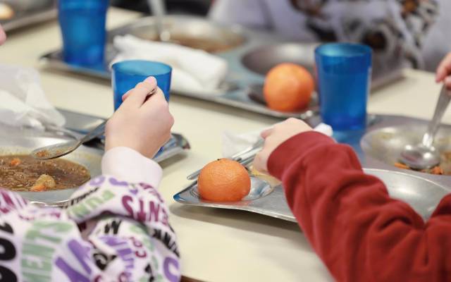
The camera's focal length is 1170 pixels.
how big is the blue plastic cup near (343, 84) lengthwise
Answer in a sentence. The real-world length of the blue plastic cup near (343, 84) comes to approximately 0.09 metres.
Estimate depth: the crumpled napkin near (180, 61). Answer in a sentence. The range from the camera to the crumpled napkin near (180, 61) is 1.36 metres.
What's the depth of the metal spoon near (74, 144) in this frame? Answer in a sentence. The picture puts the metal spoon near (74, 144) at a depth of 1.14 metres.
